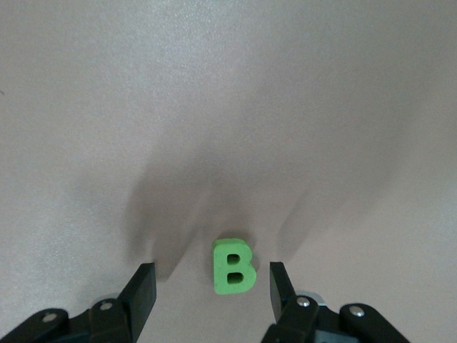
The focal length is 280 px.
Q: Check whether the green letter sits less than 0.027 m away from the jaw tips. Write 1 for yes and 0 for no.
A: 1
